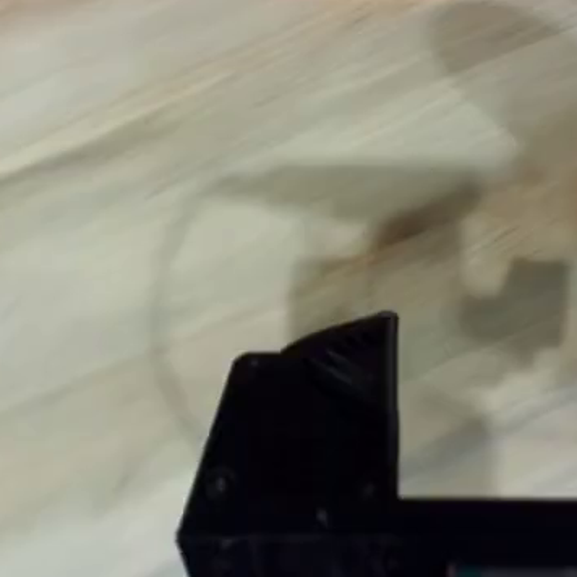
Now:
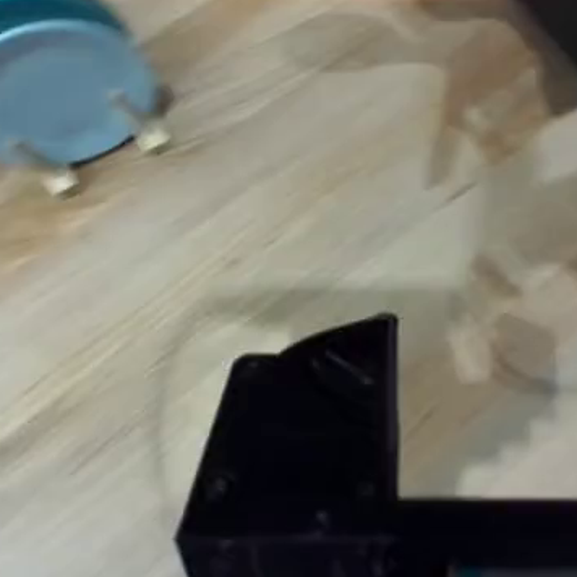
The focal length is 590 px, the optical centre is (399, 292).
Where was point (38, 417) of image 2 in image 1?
[126, 130]
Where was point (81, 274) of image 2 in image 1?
out of view
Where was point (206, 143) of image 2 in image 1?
out of view
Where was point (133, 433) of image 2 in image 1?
[216, 173]
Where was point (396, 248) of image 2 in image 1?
[518, 59]
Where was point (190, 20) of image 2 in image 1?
out of view
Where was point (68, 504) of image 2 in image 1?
[142, 224]
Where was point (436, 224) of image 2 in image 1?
[566, 45]
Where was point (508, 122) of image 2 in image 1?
out of view
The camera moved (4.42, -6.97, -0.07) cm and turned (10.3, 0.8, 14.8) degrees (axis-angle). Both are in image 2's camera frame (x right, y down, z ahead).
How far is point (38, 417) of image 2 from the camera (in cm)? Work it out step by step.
In image 1: (126, 130)
Lens distortion: small
With the camera's turn undone = (126, 130) rotated by (-10.3, -0.8, -14.8) degrees = (104, 312)
Parallax in y = 312 − 417 = -105 px
Pixels from centre = 312 − 292 = 20 px
Depth = (focal length × move down − pixels from centre × move ahead) ÷ parallax = (590 × (-6.97) − 20 × (-0.07)) ÷ (-105) = (-4112.3 − (-1.4)) ÷ (-105) = -4110.9 ÷ (-105) = 39.2 cm
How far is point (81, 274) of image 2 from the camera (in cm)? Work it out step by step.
In image 1: out of view, so can't triangulate
Depth by eye ≈ 40.9 cm
